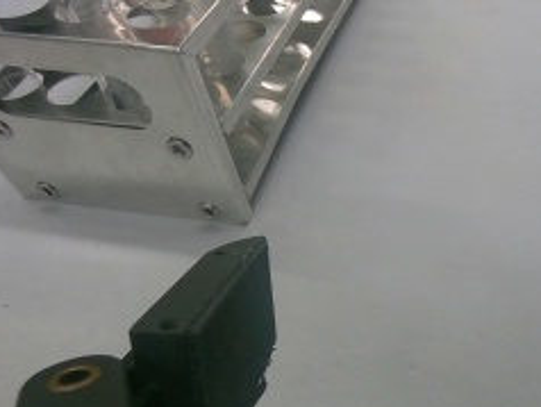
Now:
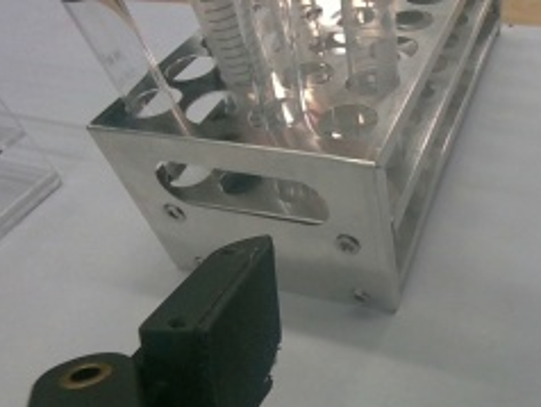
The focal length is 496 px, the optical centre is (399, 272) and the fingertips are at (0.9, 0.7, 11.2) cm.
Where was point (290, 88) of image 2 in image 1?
out of view
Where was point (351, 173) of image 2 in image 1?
[158, 62]
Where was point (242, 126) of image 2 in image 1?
[46, 18]
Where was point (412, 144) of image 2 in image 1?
[252, 54]
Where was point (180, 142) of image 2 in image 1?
out of view
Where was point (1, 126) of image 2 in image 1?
out of view
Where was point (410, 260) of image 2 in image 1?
[261, 173]
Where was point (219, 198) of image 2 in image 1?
[44, 108]
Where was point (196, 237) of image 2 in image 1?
[30, 156]
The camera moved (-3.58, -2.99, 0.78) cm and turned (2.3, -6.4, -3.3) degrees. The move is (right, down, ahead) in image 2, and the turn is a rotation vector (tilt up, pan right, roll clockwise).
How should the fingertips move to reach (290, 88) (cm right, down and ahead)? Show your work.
In image 1: out of view, so can't triangulate
Depth by eye ≈ 16.6 cm
Right of the camera = (x - centre x) * depth / focal length = (290 - 399) * 16.6 / 496 = -3.6 cm
Down from the camera = (y - centre y) * depth / focal length = (88 - 272) * 16.6 / 496 = -6.2 cm
From the fingertips = (right, down, depth) - fingertips = (-3.6, -6.2, 16.6) - (0.9, 0.7, 11.2) = (-4.5, -6.9, 5.4) cm
Between the fingers? no
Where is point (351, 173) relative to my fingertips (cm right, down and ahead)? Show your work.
In image 1: (158, 62)
Lens distortion: small
With the camera's turn undone = (158, 62) rotated by (-2.3, 6.4, 3.3) degrees = (237, 83)
Shift in x = 237 - 351 = -114 px
Pixels from centre = 237 - 399 = -162 px
Depth = (focal length * move right - pixels from centre * move ahead) / shift = (496 * (-3.58) - (-162) * 0.78) / (-114) = (-1775.68 - (-126.36)) / (-114) = -1649.32 / (-114) = 14.5 cm
Right of the camera = (x - centre x) * depth / focal length = (351 - 399) * 14.5 / 496 = -1.4 cm
Down from the camera = (y - centre y) * depth / focal length = (173 - 272) * 14.5 / 496 = -2.9 cm
From the fingertips = (right, down, depth) - fingertips = (-1.4, -2.9, 14.5) - (0.9, 0.7, 11.2) = (-2.3, -3.6, 3.3) cm
Between the fingers? no
